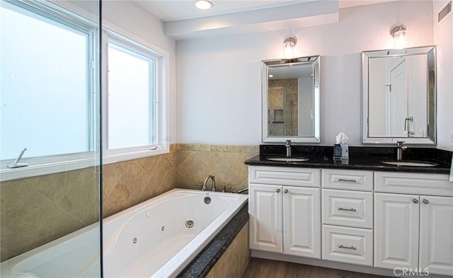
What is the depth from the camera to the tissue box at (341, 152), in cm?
239.3
